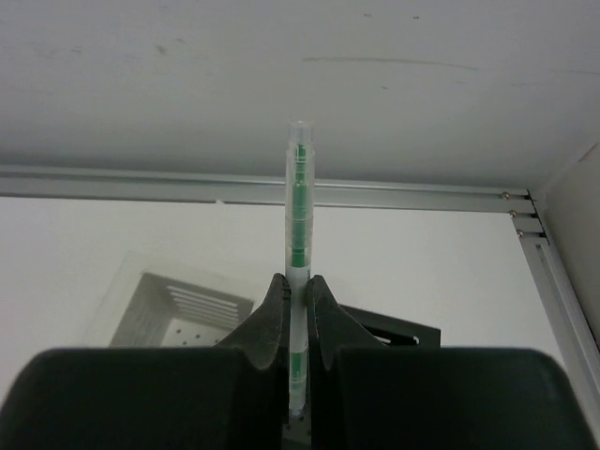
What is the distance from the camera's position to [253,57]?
1.132 ft

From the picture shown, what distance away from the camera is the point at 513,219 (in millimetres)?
480

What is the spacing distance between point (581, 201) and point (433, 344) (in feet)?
1.249

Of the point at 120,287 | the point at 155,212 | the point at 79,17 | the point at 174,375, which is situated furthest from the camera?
the point at 155,212

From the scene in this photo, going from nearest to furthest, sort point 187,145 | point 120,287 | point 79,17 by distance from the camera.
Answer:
point 120,287 → point 79,17 → point 187,145

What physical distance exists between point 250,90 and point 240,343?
33.9 cm

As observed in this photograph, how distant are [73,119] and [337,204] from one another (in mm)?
309

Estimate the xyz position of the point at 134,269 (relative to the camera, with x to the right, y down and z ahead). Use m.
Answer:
(-0.109, 0.027, 0.235)

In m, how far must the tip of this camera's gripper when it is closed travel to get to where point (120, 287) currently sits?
0.139

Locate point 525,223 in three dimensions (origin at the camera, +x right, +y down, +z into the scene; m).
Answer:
(0.290, -0.005, 0.481)

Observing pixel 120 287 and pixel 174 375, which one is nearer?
pixel 174 375

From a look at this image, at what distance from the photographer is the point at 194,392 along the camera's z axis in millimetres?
31

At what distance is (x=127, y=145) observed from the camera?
0.430 metres

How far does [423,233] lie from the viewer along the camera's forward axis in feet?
1.418

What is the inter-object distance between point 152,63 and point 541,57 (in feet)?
1.231

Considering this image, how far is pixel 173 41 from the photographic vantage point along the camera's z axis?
32.9 centimetres

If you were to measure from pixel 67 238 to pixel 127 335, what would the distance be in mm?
204

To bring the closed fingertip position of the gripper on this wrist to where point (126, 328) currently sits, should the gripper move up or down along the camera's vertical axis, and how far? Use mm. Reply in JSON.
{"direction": "down", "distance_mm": 39}

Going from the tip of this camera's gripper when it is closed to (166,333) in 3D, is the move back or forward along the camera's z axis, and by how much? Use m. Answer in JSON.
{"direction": "forward", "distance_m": 0.166}

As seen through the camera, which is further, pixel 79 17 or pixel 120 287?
pixel 79 17

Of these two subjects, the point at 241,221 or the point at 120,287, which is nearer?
the point at 120,287

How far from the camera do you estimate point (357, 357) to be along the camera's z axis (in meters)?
0.034

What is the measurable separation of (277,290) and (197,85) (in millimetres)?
308

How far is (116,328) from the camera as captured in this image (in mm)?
215

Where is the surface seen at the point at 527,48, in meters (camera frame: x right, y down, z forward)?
(0.212, -0.170, 0.347)

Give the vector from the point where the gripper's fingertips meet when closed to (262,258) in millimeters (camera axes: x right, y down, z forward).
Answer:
(-43, 9, 243)

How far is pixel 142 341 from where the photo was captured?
26.3 cm
